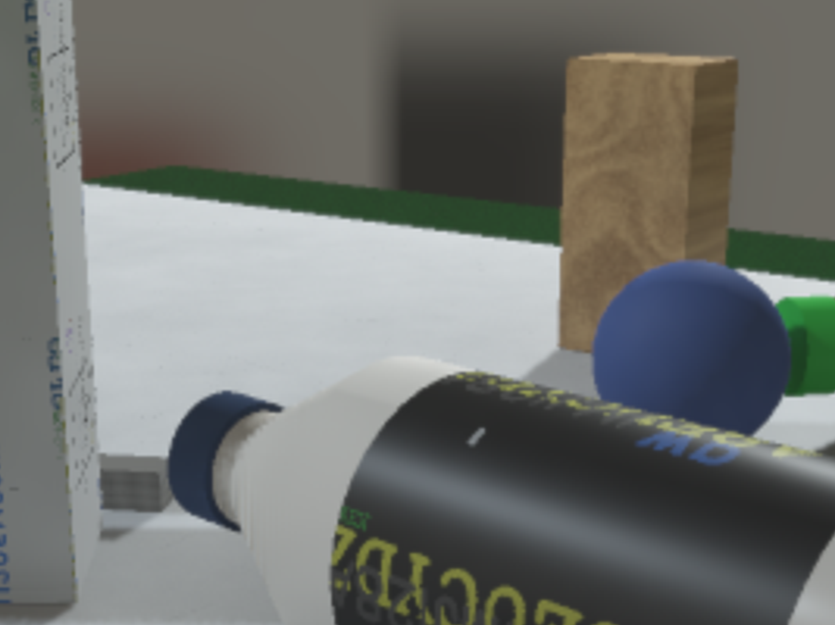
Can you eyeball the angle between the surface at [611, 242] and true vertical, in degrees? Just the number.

0

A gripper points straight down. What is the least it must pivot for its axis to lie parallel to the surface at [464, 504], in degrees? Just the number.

38

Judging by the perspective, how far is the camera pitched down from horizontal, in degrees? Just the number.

13

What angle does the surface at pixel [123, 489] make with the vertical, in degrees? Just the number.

1

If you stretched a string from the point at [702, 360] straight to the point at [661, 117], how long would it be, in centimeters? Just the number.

13.4

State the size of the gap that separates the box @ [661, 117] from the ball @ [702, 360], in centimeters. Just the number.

6.2

